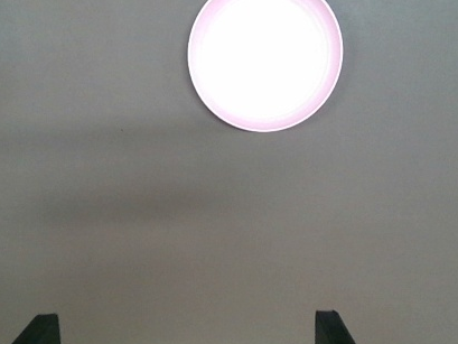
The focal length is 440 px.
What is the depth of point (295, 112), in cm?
57.2
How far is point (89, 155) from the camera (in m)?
0.615
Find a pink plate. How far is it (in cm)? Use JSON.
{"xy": [264, 40], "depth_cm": 55.8}
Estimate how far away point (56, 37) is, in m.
0.580
